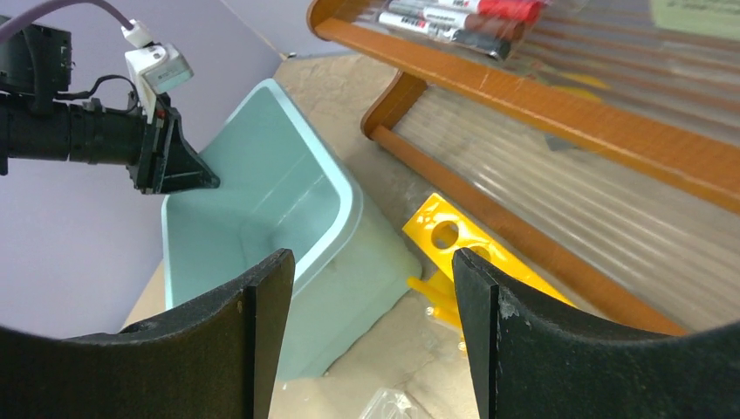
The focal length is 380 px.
what is distance between the surface at 46,168 and the surface at 282,222
(Unit: centimetres)
about 44.6 centimetres
How far away does the surface at 655,400 sit from the point where this was shot in centimetres?
about 4.6 centimetres
Depth to the surface at 696,243, please. (Unit: centimetres)
about 25.0 centimetres
Measure the surface at 229,257 to the surface at 399,335, straight line. (Unit: centimetres)
about 23.9 centimetres
Do you think the surface at 46,168 or the surface at 399,335 is closer to the camera?
the surface at 399,335
